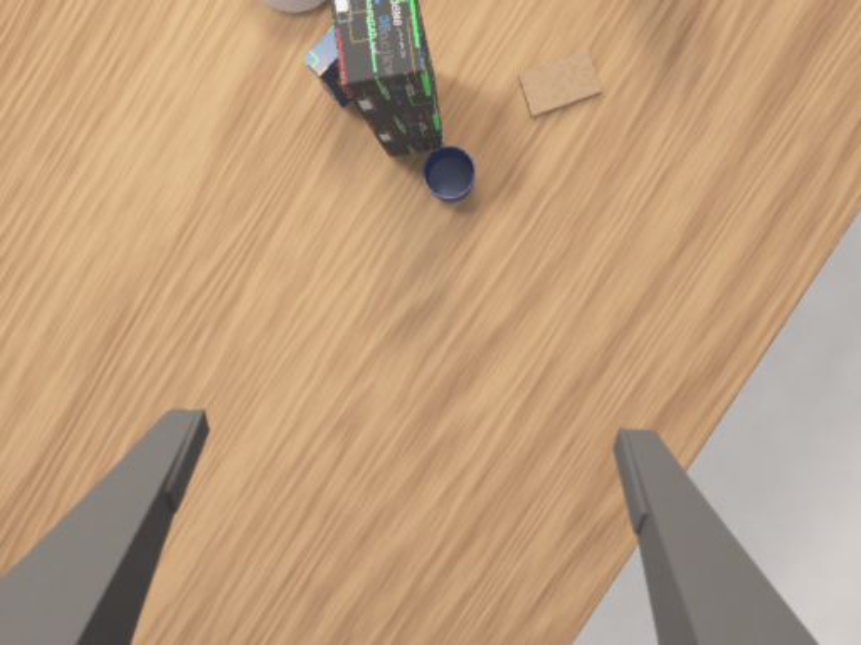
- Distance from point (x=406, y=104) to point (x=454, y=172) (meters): 0.13m
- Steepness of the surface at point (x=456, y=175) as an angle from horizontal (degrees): 0°
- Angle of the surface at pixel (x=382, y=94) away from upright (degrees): 0°
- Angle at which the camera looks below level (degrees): 85°
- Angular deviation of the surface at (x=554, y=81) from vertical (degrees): 90°
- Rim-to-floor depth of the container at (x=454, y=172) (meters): 0.03m
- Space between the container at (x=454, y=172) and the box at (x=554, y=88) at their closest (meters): 0.06m
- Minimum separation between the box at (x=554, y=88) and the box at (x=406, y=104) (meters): 0.07m
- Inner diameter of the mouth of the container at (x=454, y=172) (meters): 0.04m
